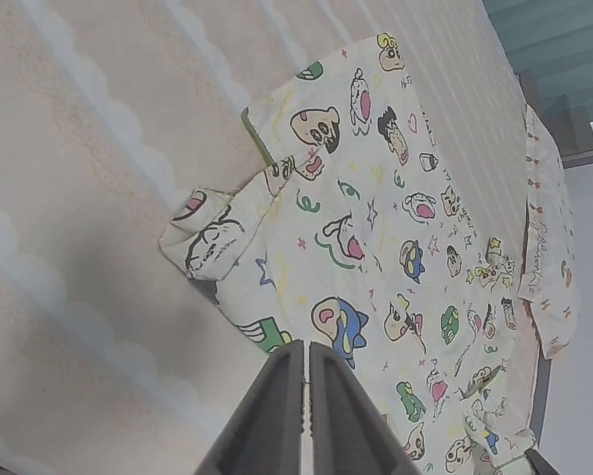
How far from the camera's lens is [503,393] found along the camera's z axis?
48.8 cm

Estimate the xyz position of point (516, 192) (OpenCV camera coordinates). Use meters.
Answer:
(0.551, -0.095, 0.771)

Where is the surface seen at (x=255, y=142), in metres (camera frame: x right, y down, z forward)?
(-0.027, -0.061, 0.219)

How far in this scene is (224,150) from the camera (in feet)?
0.660

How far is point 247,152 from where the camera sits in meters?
0.213

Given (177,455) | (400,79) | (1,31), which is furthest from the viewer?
(400,79)

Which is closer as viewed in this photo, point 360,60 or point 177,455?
point 177,455

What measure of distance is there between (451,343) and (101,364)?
15.16 inches

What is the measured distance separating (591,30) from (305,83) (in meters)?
1.668

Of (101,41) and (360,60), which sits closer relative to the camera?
(101,41)

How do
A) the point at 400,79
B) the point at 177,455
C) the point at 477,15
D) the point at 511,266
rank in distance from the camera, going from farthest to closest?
the point at 477,15, the point at 511,266, the point at 400,79, the point at 177,455

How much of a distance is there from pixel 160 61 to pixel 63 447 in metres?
0.202

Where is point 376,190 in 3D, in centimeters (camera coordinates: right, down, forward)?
(7.3, -4.2, 31.1)

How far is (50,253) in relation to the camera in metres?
0.133

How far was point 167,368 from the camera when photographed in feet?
0.552

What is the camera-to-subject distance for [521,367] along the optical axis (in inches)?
27.86

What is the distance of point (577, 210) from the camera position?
1096 millimetres

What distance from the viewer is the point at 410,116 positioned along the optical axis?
0.364 meters

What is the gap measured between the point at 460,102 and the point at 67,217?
59.3 cm

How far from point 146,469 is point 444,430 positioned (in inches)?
12.96

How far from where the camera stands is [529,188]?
0.860 meters

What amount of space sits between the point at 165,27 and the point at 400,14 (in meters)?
0.365
